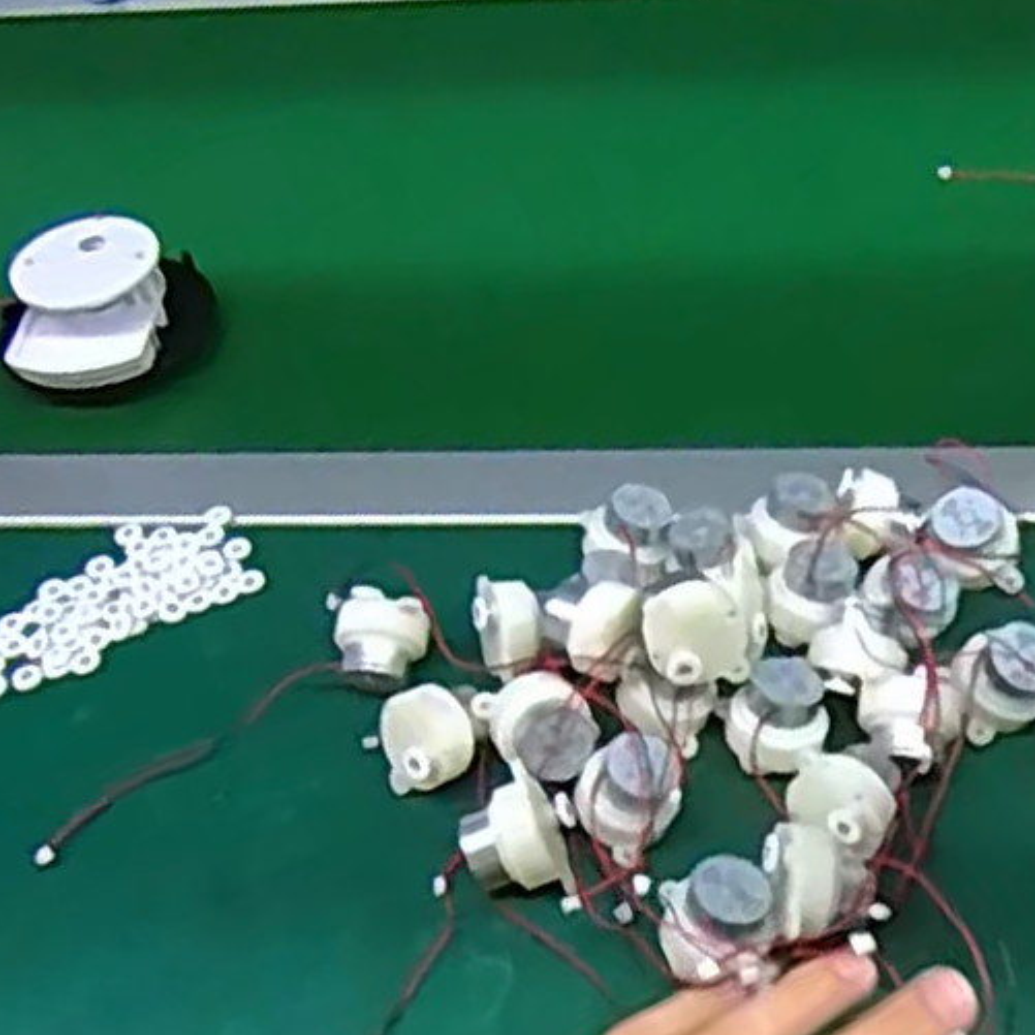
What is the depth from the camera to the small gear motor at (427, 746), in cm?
46.3
